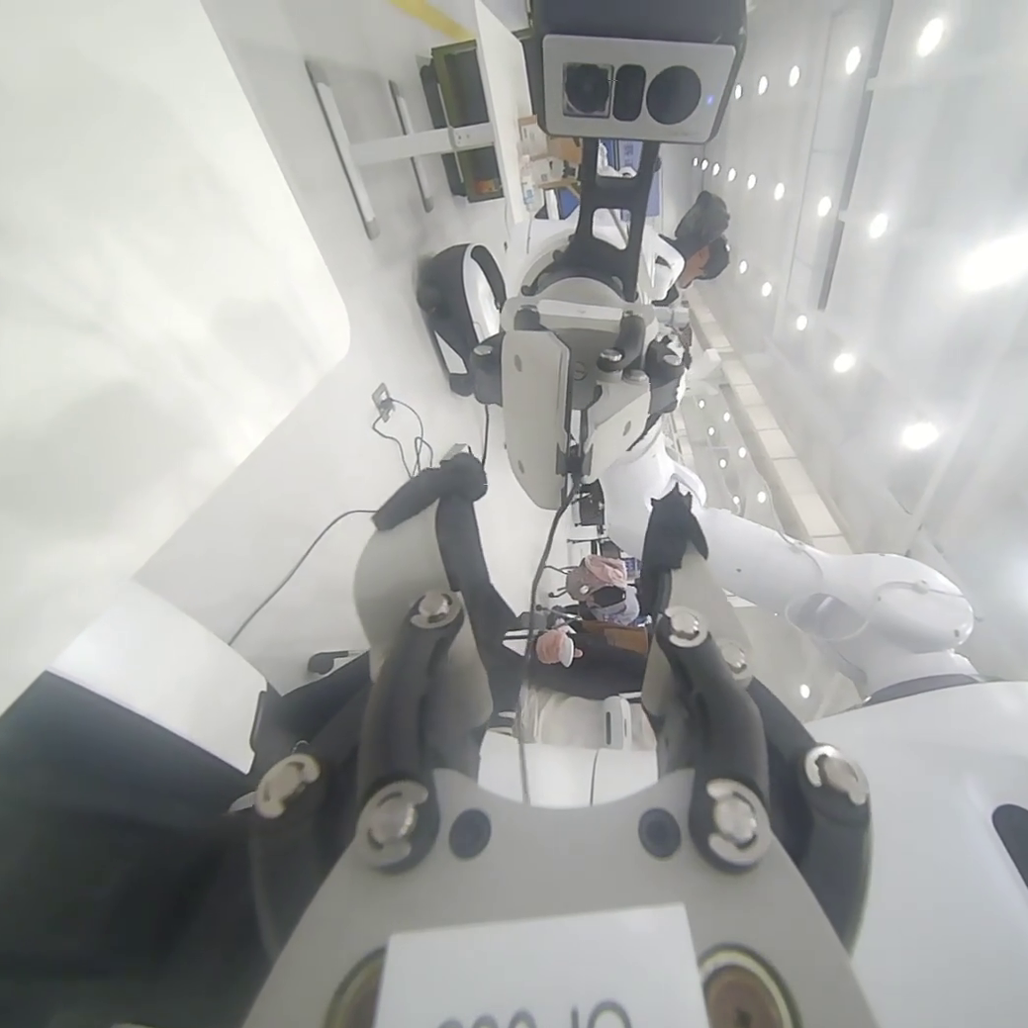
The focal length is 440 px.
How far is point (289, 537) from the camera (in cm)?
124.9
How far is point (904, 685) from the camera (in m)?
0.407
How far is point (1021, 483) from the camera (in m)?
3.490
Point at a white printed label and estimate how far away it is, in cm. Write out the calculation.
Position in the image: (540, 981)
Edges: (380, 974), (699, 974)
Span in the image = 699 − 380 = 319 px
True span ≈ 3.3 cm
Distance = focal length × true span ÷ span in the image = 440 × 3.3 ÷ 319 = 4.6 cm
